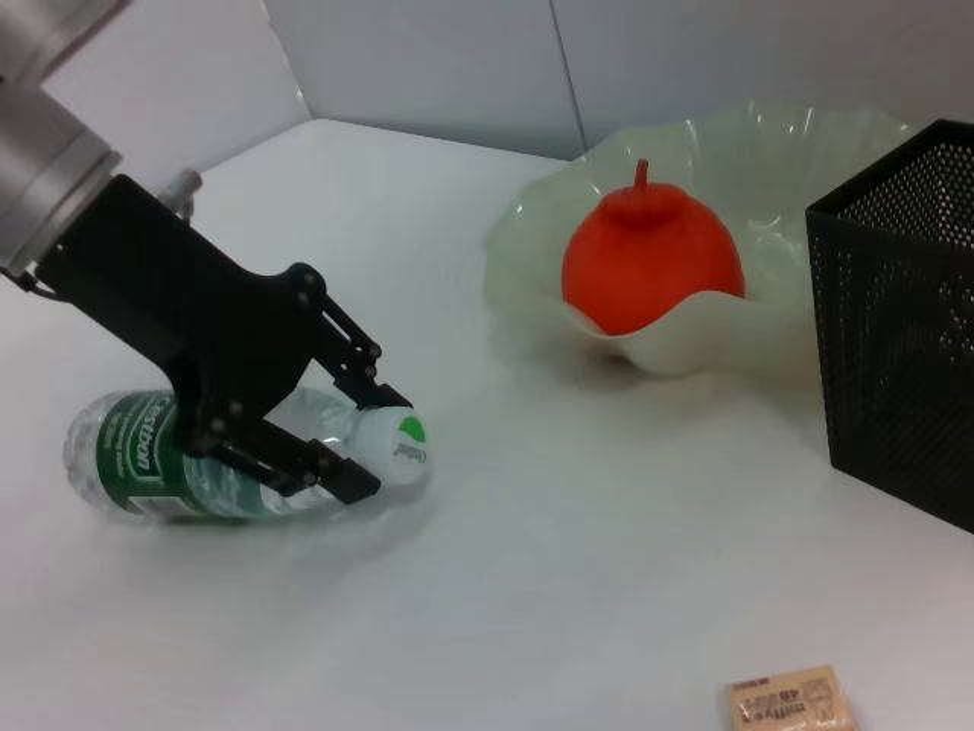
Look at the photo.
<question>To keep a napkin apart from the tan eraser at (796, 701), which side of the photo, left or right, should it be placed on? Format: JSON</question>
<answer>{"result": "left"}</answer>
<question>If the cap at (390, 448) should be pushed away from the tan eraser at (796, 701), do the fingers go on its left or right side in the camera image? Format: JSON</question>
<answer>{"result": "right"}</answer>
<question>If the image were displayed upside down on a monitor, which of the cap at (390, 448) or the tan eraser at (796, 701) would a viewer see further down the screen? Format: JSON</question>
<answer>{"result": "the cap"}</answer>
